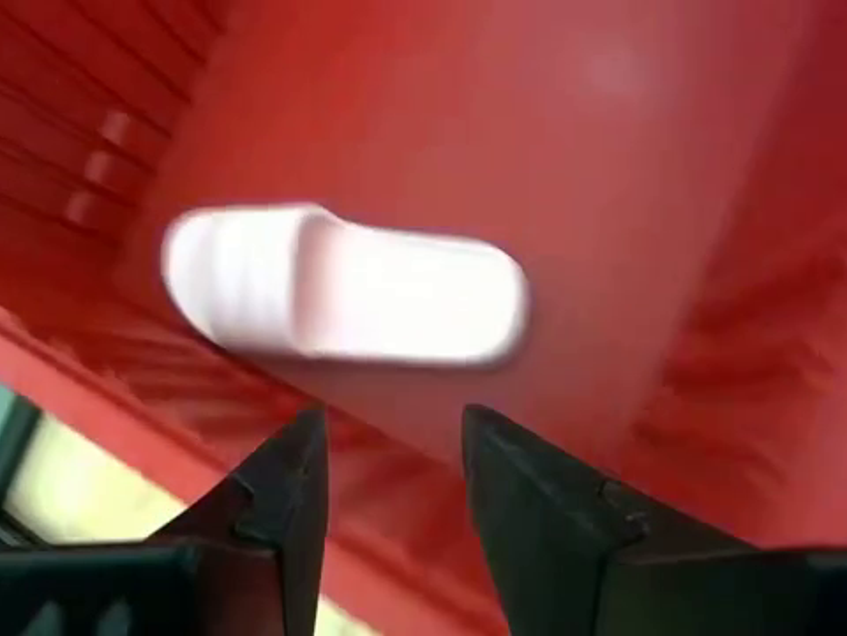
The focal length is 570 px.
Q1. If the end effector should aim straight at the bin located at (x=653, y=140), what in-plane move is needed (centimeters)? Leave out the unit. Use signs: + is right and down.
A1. [+17.8, -4.3]

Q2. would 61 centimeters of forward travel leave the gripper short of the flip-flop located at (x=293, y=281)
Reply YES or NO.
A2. NO

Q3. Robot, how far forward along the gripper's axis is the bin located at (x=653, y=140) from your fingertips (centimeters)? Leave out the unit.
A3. 26.7

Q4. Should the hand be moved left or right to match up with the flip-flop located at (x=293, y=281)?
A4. left

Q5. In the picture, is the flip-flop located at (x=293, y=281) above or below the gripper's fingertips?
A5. above

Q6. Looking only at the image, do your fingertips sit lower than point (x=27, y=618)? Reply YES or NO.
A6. NO

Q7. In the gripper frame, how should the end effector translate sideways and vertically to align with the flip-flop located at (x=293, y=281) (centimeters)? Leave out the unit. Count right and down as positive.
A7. [-4.2, +4.2]

